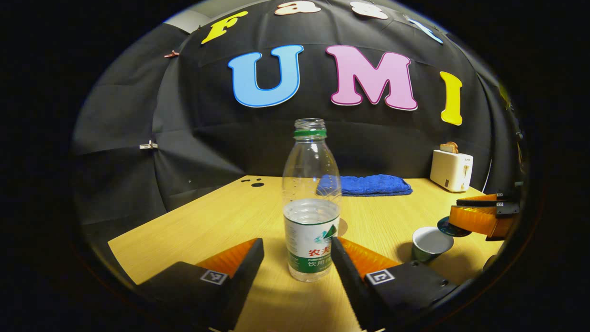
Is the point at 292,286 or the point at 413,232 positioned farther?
the point at 413,232

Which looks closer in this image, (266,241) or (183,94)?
(266,241)

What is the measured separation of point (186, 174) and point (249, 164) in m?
0.353

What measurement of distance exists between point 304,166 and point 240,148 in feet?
1.942

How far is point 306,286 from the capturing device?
15.6cm

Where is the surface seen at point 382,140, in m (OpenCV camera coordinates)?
(0.340, -0.118, 0.532)

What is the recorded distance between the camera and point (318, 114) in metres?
0.532

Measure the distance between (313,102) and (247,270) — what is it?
1.837 feet

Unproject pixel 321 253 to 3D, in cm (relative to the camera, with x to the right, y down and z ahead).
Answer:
(2.7, 10.5, 13.8)

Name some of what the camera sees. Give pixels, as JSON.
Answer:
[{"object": "teacup", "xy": [430, 243]}]

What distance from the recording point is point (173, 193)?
0.617 metres

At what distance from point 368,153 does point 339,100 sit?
0.841ft

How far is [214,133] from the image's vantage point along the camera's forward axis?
63.8 cm

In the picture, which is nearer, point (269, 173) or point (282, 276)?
point (282, 276)

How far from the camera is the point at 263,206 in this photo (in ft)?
1.425

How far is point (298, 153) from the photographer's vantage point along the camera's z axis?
0.138 m

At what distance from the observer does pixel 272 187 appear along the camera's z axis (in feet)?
1.940

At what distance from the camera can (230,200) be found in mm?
477
